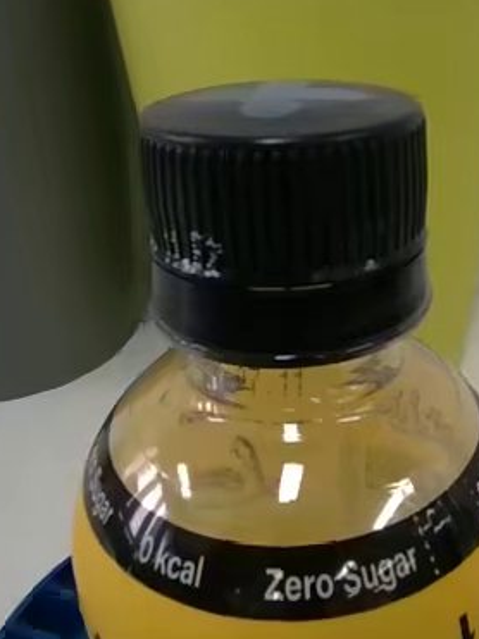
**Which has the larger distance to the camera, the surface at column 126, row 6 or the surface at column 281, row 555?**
The surface at column 126, row 6.

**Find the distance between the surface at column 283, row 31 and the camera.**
Approximately 233 millimetres.

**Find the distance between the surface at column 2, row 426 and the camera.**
Approximately 377 millimetres.

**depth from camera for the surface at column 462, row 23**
Approximately 241 millimetres.

